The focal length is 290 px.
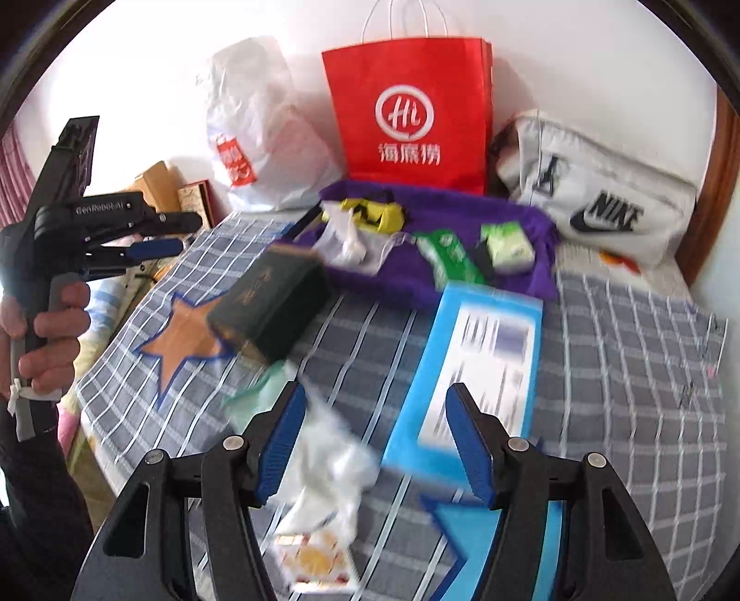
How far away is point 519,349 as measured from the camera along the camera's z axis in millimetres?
189

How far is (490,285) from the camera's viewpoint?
29.4 cm

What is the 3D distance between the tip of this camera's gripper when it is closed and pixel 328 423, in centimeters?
7.9

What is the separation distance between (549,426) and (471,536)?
0.113 metres

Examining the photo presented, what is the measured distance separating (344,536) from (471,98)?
472 mm

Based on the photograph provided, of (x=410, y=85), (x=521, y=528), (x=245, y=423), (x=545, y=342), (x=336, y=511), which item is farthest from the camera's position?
(x=410, y=85)

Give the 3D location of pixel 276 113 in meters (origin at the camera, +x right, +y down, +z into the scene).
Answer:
(-0.149, -0.301, 0.329)

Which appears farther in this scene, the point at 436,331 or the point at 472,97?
the point at 472,97

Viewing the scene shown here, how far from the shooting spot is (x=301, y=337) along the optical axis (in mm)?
294

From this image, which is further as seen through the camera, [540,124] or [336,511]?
[540,124]

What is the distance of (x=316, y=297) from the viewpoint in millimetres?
299

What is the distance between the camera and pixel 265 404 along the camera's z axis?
0.210m

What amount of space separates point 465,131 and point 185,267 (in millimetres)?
498

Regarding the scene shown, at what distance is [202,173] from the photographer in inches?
26.76

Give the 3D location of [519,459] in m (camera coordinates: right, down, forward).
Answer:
(0.040, 0.040, 0.064)

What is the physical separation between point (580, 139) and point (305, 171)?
1.377ft

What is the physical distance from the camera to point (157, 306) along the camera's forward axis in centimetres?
36.1

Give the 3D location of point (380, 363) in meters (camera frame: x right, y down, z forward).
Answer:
(0.004, 0.045, 0.264)

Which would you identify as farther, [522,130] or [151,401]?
[522,130]

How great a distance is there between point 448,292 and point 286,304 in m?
0.147

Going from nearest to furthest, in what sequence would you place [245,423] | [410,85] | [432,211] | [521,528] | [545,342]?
1. [521,528]
2. [245,423]
3. [545,342]
4. [410,85]
5. [432,211]

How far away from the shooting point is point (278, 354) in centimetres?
26.6

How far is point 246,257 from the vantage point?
40.4cm

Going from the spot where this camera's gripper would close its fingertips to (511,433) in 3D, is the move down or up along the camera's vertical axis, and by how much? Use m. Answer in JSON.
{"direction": "down", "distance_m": 0.038}

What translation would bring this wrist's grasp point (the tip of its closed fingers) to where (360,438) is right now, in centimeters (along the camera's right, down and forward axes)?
(-1.4, 6.6, 9.0)

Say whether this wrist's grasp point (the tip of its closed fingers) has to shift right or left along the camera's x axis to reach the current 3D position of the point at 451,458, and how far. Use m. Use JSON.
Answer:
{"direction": "right", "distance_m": 0.044}

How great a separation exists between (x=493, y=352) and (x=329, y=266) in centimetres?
19.3
